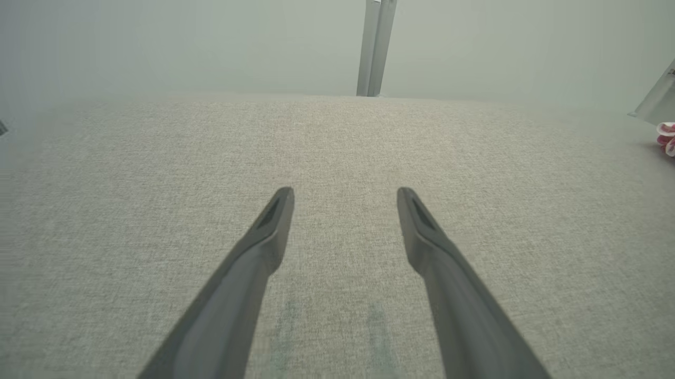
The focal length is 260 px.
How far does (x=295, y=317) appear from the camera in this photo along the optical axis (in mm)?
142

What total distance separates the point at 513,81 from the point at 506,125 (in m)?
0.548

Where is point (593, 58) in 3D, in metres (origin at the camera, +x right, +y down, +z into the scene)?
(0.751, -0.357, 0.722)

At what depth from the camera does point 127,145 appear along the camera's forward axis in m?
0.248

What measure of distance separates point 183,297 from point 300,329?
0.230 ft

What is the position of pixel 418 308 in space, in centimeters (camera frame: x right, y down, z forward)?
(4.7, 7.7, 15.0)

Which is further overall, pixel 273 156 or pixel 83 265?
pixel 273 156

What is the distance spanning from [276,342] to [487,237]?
0.525 ft

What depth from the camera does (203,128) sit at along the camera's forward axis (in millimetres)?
280

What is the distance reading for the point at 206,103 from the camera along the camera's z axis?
33.6 centimetres

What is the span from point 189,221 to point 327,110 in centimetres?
21.9

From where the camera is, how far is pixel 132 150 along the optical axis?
0.241 m

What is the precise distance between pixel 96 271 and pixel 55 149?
186 millimetres

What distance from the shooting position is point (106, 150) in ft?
0.792

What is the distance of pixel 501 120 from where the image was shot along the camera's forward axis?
35.2 cm

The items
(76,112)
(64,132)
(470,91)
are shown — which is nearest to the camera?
(64,132)

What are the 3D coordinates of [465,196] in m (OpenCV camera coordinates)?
(0.110, 0.015, 0.221)

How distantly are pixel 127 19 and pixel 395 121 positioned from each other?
0.635 metres

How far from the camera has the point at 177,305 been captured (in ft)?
0.462

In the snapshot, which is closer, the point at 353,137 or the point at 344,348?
the point at 344,348

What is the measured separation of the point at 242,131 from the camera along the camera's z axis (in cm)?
27.9

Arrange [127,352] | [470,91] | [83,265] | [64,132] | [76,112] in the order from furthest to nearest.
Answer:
[470,91]
[76,112]
[64,132]
[83,265]
[127,352]

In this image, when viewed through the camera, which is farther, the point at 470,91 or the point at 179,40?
the point at 470,91
